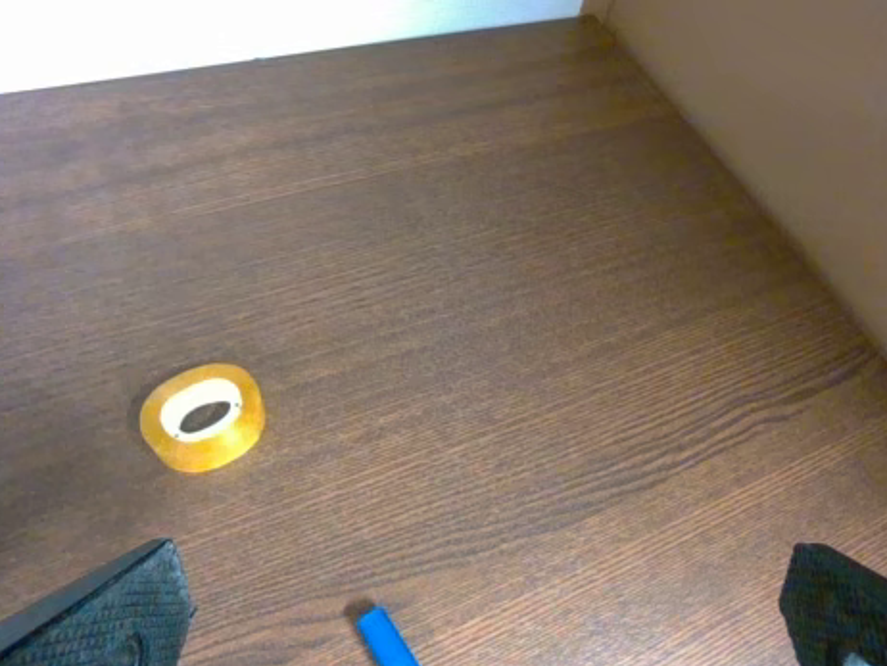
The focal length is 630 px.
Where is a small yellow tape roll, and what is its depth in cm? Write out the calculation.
Position in the image: (198, 450)
Endpoints: (181, 373), (225, 462)
Apparent span = sqrt((225 - 181)^2 + (462 - 373)^2) = 99 px
Real span ≈ 5.3 cm
Distance = focal length * real span / apparent span = 630 * 5.3 / 99 = 33.7 cm
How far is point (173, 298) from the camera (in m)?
0.369
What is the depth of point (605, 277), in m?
0.435
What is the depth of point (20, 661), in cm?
6.2
